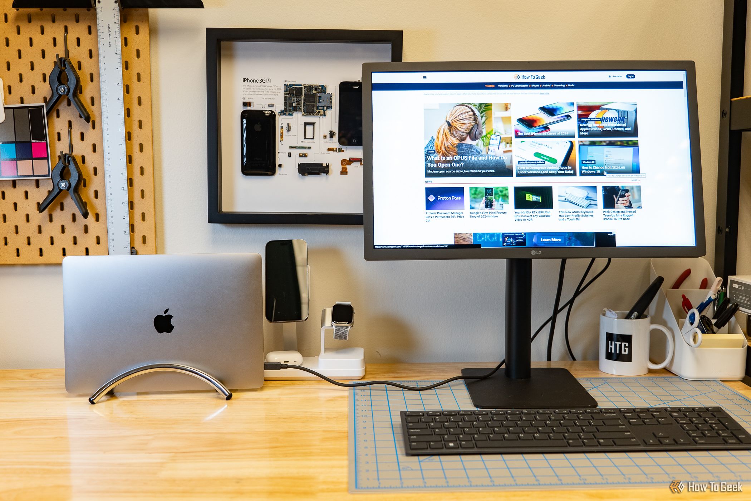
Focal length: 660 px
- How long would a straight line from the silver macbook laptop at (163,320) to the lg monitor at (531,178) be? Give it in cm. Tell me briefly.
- approx 61.9 cm
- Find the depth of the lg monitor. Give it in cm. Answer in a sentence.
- Its depth is about 103.4 cm.
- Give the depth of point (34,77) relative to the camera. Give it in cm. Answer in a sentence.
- Point (34,77) sits about 116.0 cm away.
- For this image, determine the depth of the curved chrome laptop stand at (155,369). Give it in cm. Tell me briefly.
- 103.0 cm or so.
